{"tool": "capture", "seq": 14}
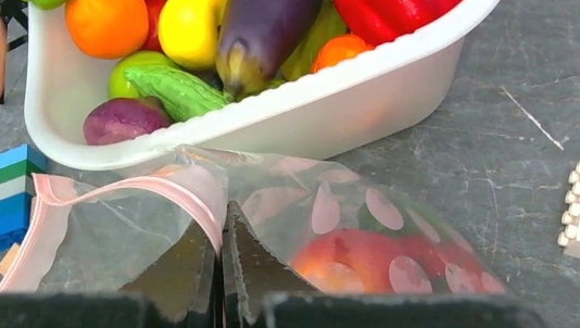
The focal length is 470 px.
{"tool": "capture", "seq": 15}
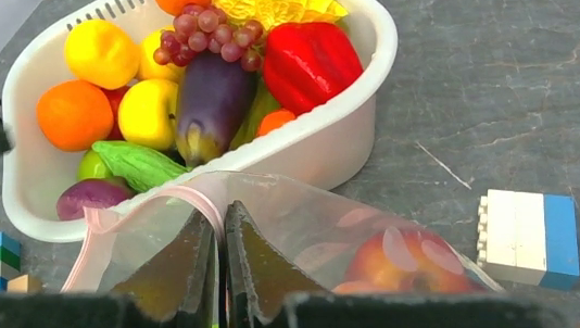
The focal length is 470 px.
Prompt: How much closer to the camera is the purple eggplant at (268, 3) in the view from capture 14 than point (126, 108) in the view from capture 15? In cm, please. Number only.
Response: 10.1

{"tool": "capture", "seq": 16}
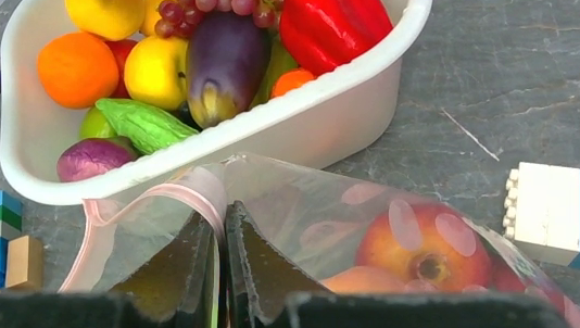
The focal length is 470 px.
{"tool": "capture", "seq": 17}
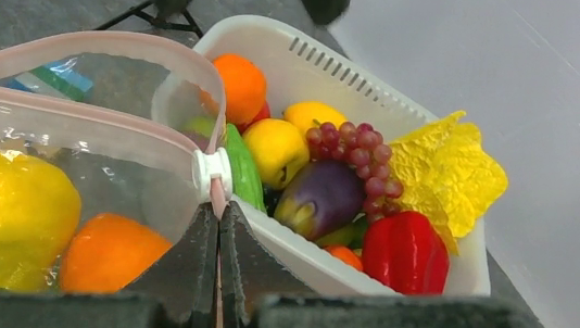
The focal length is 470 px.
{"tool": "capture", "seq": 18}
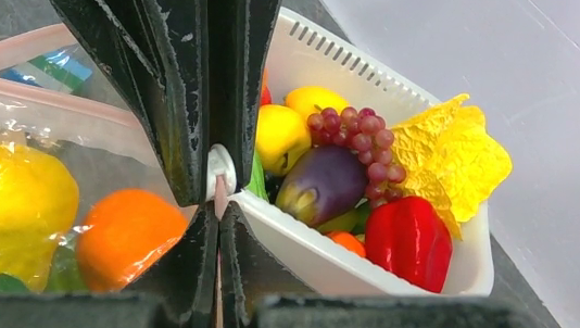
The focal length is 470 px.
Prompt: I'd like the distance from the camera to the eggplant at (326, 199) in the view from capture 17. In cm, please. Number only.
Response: 44.5

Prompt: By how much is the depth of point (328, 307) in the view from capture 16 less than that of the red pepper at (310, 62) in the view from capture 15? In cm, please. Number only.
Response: 33.3

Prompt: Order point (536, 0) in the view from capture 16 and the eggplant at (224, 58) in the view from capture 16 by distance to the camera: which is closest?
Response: eggplant at (224, 58) in the view from capture 16

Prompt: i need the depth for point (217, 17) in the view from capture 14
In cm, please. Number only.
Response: 39.5

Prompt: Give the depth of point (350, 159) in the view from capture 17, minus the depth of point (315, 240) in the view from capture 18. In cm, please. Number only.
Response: 12.9

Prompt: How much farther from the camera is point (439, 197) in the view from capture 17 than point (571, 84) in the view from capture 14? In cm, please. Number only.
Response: 7.3

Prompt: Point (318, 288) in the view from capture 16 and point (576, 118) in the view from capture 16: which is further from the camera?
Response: point (576, 118) in the view from capture 16

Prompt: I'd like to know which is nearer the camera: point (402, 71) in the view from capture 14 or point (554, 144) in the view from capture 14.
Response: point (402, 71) in the view from capture 14

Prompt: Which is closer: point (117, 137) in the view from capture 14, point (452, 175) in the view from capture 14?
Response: point (117, 137) in the view from capture 14

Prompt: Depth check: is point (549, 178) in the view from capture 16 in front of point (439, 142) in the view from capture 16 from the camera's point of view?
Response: Yes

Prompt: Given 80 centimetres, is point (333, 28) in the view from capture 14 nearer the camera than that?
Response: Yes

